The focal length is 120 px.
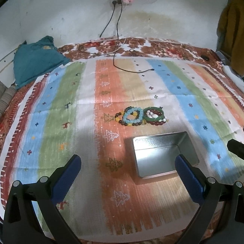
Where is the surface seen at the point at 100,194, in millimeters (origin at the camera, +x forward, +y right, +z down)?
(214, -49, 157)

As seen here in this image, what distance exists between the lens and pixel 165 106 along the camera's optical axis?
1.297 feet

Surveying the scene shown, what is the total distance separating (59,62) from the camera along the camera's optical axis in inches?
23.85

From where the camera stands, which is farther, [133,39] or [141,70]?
[133,39]

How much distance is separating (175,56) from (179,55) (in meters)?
0.046

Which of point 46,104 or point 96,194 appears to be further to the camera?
point 46,104

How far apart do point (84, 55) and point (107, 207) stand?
86.1 centimetres

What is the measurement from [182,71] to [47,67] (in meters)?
0.854

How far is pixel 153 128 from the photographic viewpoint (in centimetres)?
33.9

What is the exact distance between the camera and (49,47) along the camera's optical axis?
0.656m

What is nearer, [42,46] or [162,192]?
[162,192]

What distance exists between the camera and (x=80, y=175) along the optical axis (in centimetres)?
23.8

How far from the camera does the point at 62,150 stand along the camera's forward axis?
0.924 feet

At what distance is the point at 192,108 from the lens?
1.289 ft

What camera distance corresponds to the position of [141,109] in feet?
1.230

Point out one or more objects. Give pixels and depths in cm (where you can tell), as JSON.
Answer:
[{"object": "empty open metal tin", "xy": [163, 155], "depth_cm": 27.4}, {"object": "black cable", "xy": [127, 70]}, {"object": "green bangle", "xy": [153, 116]}, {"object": "teal cushion", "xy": [36, 58]}, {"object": "striped cloth", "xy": [191, 90], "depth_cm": 47.1}, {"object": "light-blue bead bracelet", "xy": [133, 116]}]

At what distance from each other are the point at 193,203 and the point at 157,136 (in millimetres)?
191

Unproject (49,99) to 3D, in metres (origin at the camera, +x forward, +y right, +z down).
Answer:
(0.418, -0.309, -0.097)
